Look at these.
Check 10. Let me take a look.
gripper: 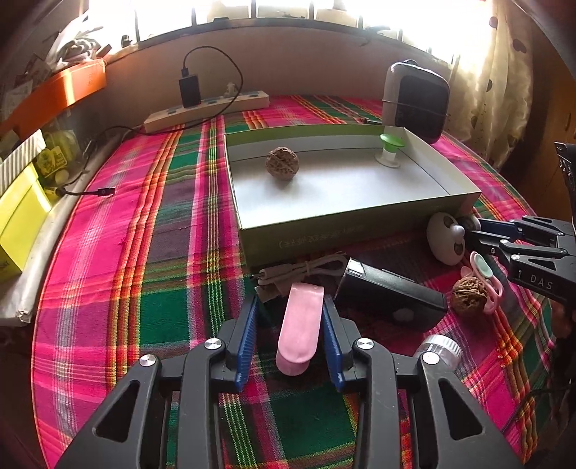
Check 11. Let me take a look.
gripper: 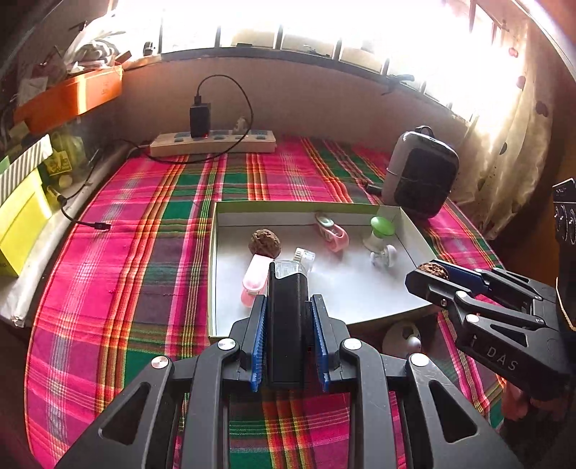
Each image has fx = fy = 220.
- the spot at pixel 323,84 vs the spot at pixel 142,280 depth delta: 23.7 centimetres
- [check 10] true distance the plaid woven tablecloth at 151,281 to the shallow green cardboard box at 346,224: 14.0 centimetres
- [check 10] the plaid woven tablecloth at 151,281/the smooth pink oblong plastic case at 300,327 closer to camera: the smooth pink oblong plastic case
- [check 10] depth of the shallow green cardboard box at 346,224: 13.6 centimetres
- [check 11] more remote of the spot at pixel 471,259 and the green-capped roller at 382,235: the spot at pixel 471,259
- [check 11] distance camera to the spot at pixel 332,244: 24.6 centimetres
